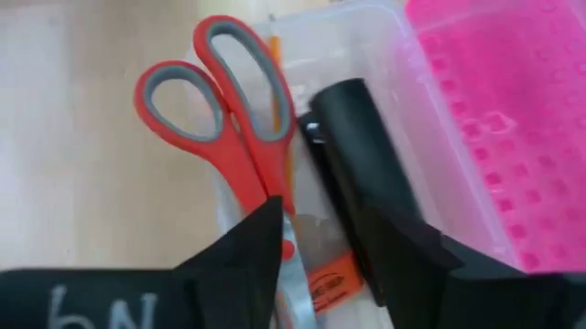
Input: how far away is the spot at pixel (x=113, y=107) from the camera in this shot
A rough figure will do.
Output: 8 inches
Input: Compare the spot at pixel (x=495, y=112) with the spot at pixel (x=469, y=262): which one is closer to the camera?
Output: the spot at pixel (x=469, y=262)
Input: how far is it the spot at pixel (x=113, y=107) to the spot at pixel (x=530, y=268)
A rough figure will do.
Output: 11 inches
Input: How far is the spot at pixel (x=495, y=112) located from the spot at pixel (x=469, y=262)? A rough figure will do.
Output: 7 inches
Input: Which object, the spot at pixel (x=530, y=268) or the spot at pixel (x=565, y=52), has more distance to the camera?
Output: the spot at pixel (x=565, y=52)
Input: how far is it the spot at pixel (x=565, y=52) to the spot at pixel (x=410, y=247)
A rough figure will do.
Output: 9 inches
